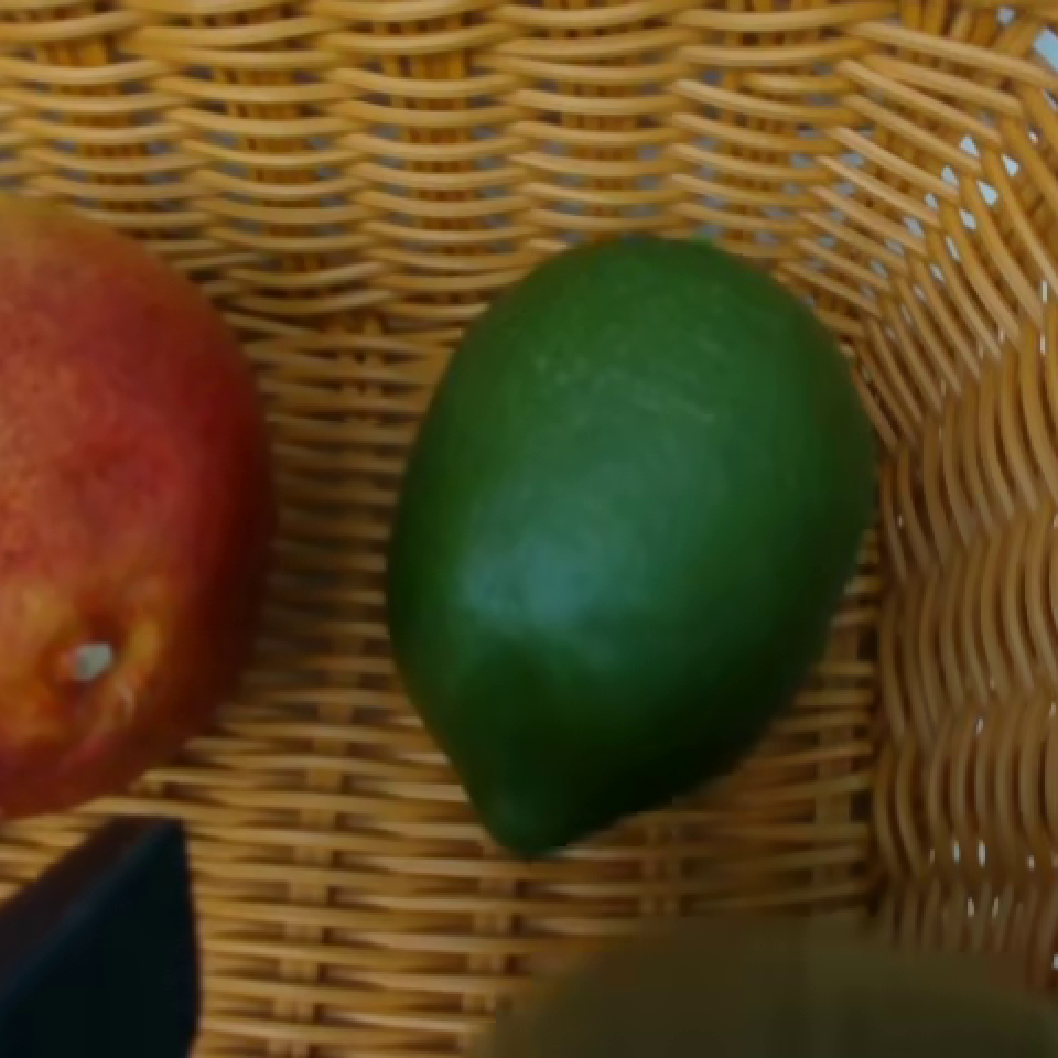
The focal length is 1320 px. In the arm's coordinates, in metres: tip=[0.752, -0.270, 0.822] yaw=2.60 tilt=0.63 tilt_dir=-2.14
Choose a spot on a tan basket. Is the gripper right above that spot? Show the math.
Tan basket: pixel (1006, 230)
Spot straight below the gripper: (624, 873)
Error right in the image ≈ 0.050 m
Error up in the image ≈ 0.082 m
Image right, in the arm's axes = (cos(yaw), sin(yaw)) = (cos(2.60), sin(2.60)) = (-0.857, 0.516)
Image up, in the arm's axes = (-sin(yaw), cos(yaw)) = (-0.516, -0.857)
Move = error right × image right + error up × image up = 0.050 × (-0.857, 0.516) + 0.082 × (-0.516, -0.857) = (-0.085, -0.044) m
Goal = tip + move = (0.752, -0.270) + (-0.085, -0.044) = (0.667, -0.314) m
Length of the move = √((-0.085)² + (-0.044)²) = 0.096 m
Lined up (within 0.02 m)? 0.096 ≥ 0.02, so no
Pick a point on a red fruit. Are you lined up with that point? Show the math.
Red fruit: pixel (84, 497)
Spot straight below the gripper: (624, 873)
Error right in the image ≈ -0.056 m
Error up in the image ≈ 0.039 m
Image right, in the arm's axes = (cos(yaw), sin(yaw)) = (cos(2.60), sin(2.60)) = (-0.857, 0.516)
Image up, in the arm's axes = (-sin(yaw), cos(yaw)) = (-0.516, -0.857)
Move = error right × image right + error up × image up = -0.056 × (-0.857, 0.516) + 0.039 × (-0.516, -0.857) = (0.028, -0.062) m
Goal = tip + move = (0.752, -0.270) + (0.028, -0.062) = (0.780, -0.332) m
Length of the move = √(0.028² + (-0.062)²) = 0.068 m
Lined up (within 0.02 m)? 0.068 ≥ 0.02, so no
